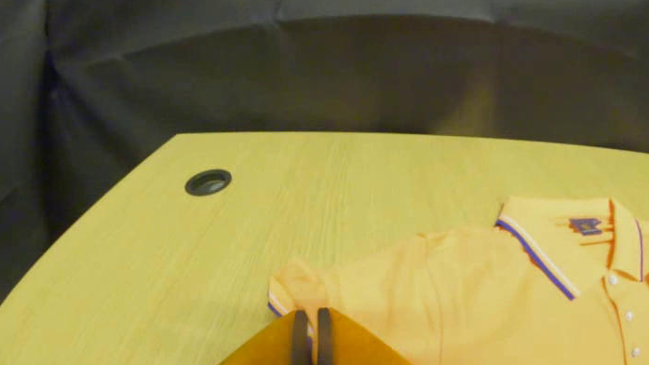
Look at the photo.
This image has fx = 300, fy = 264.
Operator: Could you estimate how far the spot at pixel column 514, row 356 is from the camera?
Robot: The camera sees the spot at pixel column 514, row 356 at a depth of 12.2 centimeters.
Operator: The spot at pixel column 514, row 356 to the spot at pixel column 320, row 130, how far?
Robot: distance from the spot at pixel column 514, row 356 to the spot at pixel column 320, row 130 is roughly 43.3 centimeters
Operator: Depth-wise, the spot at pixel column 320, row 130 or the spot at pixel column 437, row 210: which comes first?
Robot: In the depth comparison of the spot at pixel column 320, row 130 and the spot at pixel column 437, row 210, the closer one is the spot at pixel column 437, row 210.
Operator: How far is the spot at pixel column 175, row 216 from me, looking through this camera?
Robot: As far as I can tell, the spot at pixel column 175, row 216 is 26.5 centimeters from the camera.
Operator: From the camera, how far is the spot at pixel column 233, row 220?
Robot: The distance between the camera and the spot at pixel column 233, row 220 comes out to 26.0 centimeters.
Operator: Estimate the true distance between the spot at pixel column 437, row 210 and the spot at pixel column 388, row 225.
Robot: From the spot at pixel column 437, row 210 to the spot at pixel column 388, row 225 it is 5.4 centimeters.
